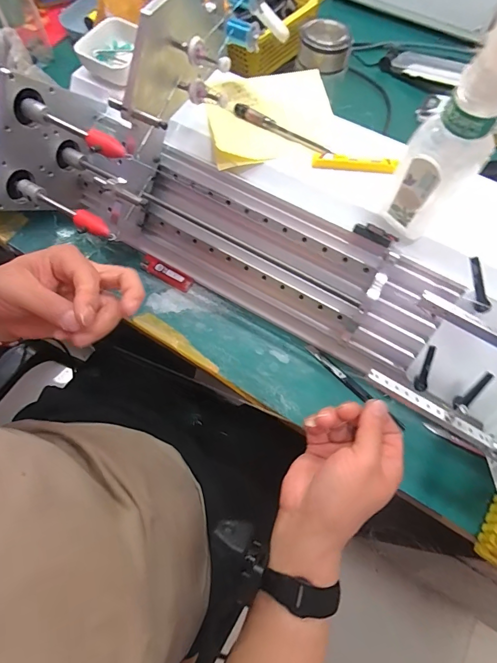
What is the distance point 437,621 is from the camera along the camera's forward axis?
2.718 ft

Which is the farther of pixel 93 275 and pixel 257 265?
pixel 257 265

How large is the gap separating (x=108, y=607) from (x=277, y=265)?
34.8 centimetres

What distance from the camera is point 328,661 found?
2.851 feet

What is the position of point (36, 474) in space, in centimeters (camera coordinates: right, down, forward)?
(-16.8, 11.4, 29.7)

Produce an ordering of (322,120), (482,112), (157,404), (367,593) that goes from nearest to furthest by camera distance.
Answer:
(482,112) < (322,120) < (157,404) < (367,593)

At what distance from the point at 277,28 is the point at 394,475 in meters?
0.483

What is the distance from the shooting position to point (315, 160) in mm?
427

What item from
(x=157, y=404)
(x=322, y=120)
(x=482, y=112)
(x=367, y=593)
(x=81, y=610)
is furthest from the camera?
(x=367, y=593)

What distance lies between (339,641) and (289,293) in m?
0.919

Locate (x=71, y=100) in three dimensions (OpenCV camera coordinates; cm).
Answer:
(-20.9, -27.2, 44.1)

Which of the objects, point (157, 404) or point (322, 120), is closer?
point (322, 120)

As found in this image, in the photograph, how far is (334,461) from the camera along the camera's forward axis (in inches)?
11.99

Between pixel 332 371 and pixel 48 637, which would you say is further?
pixel 332 371

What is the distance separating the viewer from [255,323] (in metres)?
0.498

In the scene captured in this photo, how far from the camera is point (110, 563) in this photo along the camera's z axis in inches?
10.72

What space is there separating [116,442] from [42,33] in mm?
872

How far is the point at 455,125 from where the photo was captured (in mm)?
289

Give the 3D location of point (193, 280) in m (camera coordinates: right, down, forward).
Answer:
(-0.076, -0.070, 0.512)

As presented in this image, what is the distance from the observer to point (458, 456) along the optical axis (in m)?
0.428

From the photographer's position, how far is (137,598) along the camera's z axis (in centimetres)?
28.2

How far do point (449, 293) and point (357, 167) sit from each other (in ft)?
0.575
